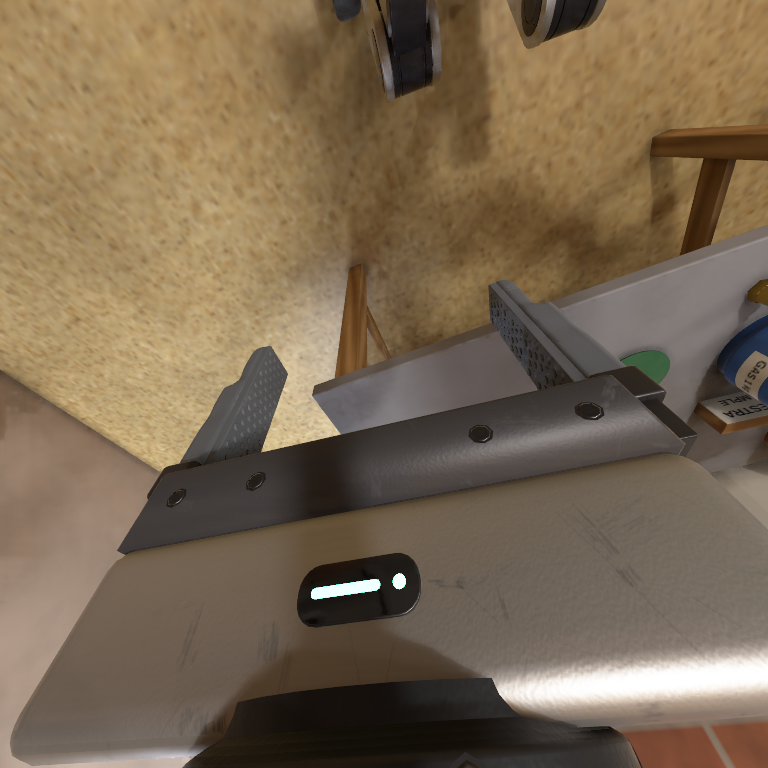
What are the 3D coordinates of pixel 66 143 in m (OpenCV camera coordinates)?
(-0.888, -0.673, 0.820)

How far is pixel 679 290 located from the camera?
414 mm

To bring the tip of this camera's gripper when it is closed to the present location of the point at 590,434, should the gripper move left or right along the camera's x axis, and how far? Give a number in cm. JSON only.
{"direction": "right", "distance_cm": 4.0}

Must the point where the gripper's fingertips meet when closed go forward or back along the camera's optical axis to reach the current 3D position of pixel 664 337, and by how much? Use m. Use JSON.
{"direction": "forward", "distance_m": 0.313}

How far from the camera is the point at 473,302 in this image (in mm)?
1180

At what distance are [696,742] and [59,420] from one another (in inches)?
90.78

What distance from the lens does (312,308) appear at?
1.16 meters

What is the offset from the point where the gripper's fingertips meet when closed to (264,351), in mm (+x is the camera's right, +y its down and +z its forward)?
(-58, 10, -3)

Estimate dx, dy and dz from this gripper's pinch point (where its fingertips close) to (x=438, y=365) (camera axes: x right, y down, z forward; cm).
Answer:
(9.1, -0.4, 32.6)

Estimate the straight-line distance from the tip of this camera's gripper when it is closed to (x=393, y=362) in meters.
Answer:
0.33

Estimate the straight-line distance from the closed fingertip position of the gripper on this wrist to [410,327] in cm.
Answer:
111.3

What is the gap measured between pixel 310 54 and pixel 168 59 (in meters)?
0.35

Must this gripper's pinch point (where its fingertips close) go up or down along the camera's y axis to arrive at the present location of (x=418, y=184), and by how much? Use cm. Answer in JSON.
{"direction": "up", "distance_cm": 60.1}

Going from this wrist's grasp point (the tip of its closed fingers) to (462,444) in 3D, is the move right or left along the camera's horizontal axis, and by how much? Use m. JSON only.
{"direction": "right", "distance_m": 0.018}

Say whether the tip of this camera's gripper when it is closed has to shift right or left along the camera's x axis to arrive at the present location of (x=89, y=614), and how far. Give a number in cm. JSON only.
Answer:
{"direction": "left", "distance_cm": 5.0}

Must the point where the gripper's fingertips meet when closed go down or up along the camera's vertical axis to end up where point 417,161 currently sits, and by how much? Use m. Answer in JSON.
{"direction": "up", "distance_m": 0.645}

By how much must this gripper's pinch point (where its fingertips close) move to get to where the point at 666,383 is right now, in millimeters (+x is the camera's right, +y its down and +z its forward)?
(510, 25, 376)

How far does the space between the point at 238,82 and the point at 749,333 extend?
1.22 m

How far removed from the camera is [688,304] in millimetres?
429

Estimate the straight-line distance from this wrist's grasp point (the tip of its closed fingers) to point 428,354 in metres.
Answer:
0.32
